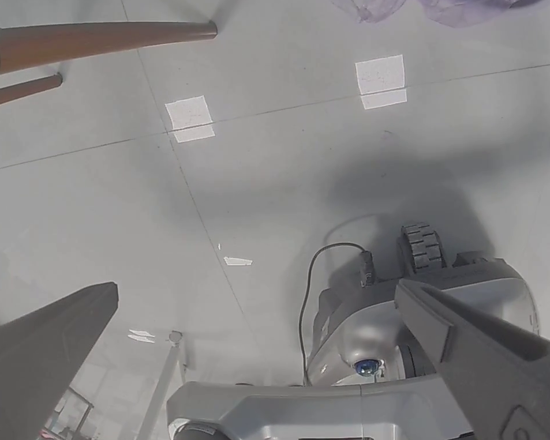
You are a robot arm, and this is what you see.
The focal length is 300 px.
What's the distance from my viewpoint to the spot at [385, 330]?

500 millimeters.

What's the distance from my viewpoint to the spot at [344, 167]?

578 millimeters.

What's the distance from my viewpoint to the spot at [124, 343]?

1213 millimeters.

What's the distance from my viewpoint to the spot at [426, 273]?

526 millimeters.

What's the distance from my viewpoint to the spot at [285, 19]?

412 millimeters.

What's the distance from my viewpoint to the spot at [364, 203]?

628 millimeters.

